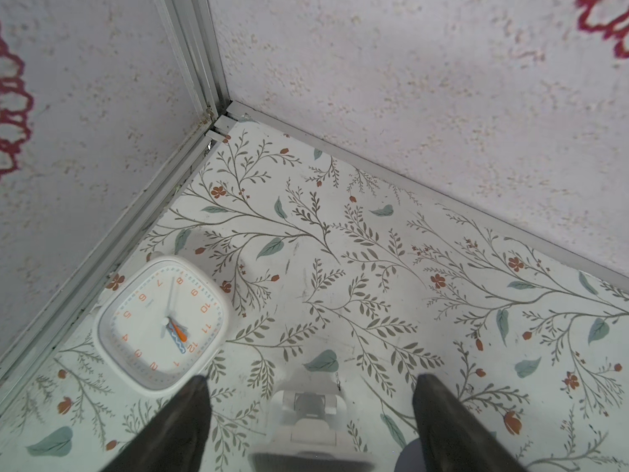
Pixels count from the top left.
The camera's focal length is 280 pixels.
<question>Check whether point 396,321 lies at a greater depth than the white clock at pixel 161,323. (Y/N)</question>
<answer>Y</answer>
